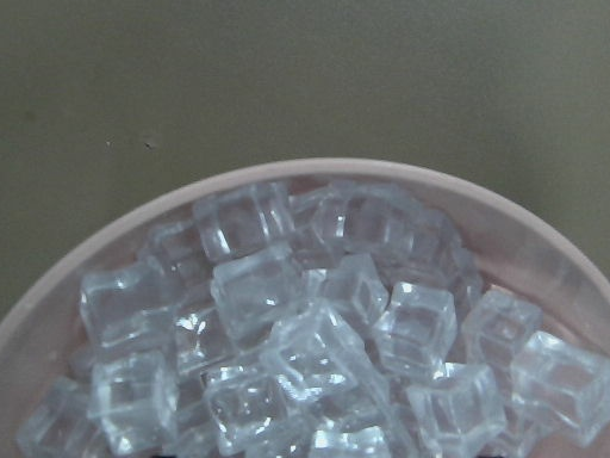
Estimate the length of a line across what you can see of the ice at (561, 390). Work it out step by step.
True size: about 2.8 cm
Edge pixels: (543, 425), (584, 349)
Size in the image = sqrt((584 - 543)^2 + (425 - 349)^2) = 86 px
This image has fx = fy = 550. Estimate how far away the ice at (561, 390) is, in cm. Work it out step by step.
Distance = focal length * true size / size in the image = 550 * 2.8 / 86 = 17.9 cm
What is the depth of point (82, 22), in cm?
21.8
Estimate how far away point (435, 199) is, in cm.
15.9
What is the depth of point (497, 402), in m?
0.186
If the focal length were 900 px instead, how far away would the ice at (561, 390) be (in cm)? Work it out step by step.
Distance = focal length * true size / size in the image = 900 * 2.8 / 86 = 29.3 cm
